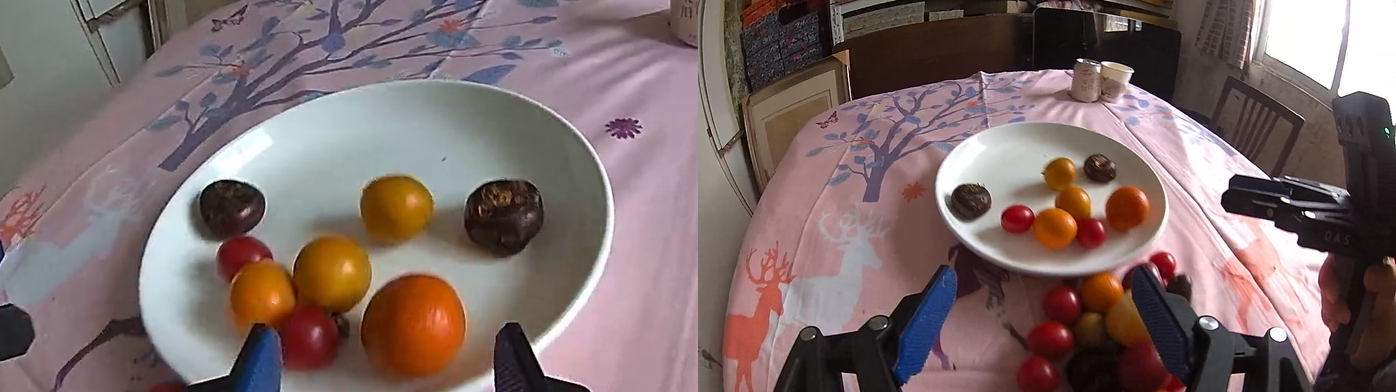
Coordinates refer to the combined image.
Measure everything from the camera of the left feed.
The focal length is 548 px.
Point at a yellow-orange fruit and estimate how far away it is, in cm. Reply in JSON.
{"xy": [396, 207], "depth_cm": 28.9}
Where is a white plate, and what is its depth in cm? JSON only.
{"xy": [475, 128], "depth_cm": 35.0}
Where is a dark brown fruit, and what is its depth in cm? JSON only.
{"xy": [231, 207], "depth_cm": 31.8}
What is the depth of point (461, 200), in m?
0.316
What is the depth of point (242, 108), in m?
0.487
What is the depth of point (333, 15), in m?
0.634
